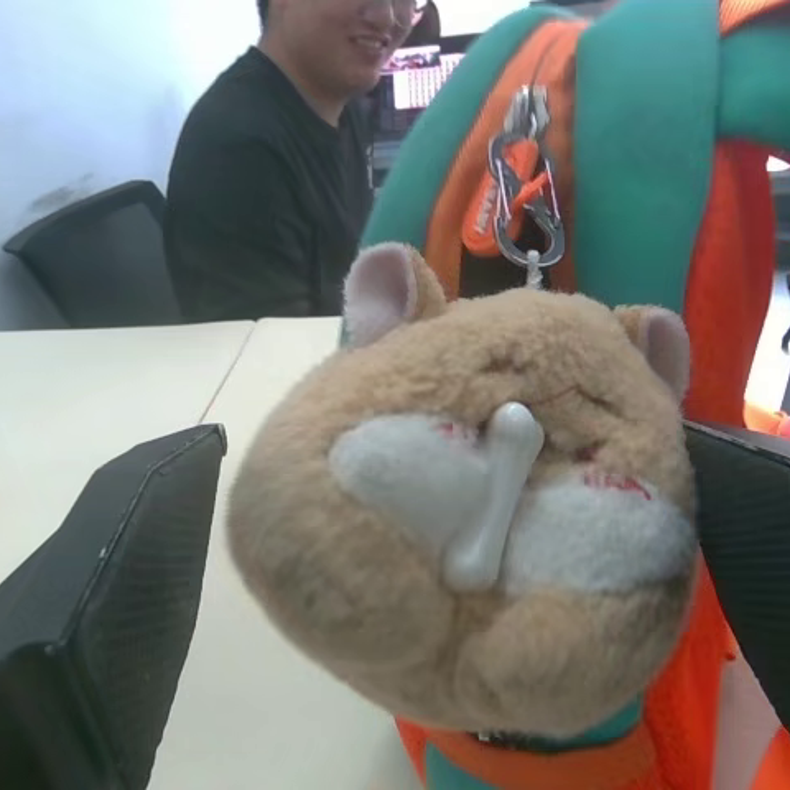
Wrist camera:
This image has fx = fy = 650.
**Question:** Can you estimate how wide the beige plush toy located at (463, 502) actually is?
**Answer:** about 6.1 cm

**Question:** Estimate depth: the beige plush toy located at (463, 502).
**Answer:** about 8.1 cm

